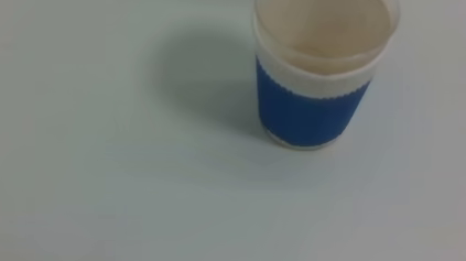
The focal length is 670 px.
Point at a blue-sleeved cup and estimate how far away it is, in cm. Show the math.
Pixel: (326, 12)
Opposite edges: (253, 21), (371, 78)
Size in pixels = √((371 - 253)² + (78 - 21)²) = 131 px
True size ≈ 6.8 cm
Depth = focal length × true size / size in pixels = 670 × 6.8 / 131 = 34.8 cm
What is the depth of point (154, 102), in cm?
43.6
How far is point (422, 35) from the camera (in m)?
0.465
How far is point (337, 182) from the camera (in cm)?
40.0
